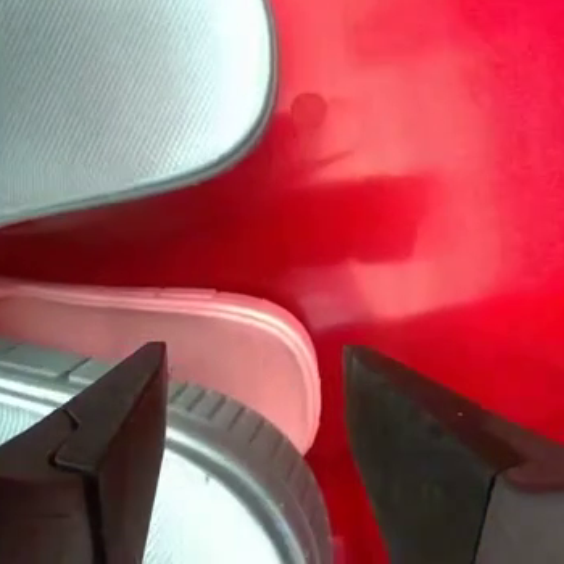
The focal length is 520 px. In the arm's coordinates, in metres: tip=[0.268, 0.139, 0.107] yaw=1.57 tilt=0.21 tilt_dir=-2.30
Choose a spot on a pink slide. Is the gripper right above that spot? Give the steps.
Pink slide: at (228, 345)
Going straight down, the gripper lands at: (282, 269)
Offset right in the picture ≈ -0.018 m
Offset up in the picture ≈ -0.024 m
Picture right, in the arm's axes = (cos(yaw), sin(yaw)) = (cos(1.57), sin(1.57)) = (0.001, 1.000)
Picture up, in the arm's axes = (-sin(yaw), cos(yaw)) = (-1.000, 0.001)
Move = offset right * picture right + offset up * picture up = -0.018 * (0.001, 1.000) + (-0.024) * (-1.000, 0.001) = (0.024, -0.018) m
Goal = tip + move = (0.268, 0.139) + (0.024, -0.018) = (0.292, 0.121) m
Length of the move = sqrt(0.024^2 + (-0.018)^2) = 0.030 m
Lined up (within 0.02 m)? 0.030 >= 0.02, so no
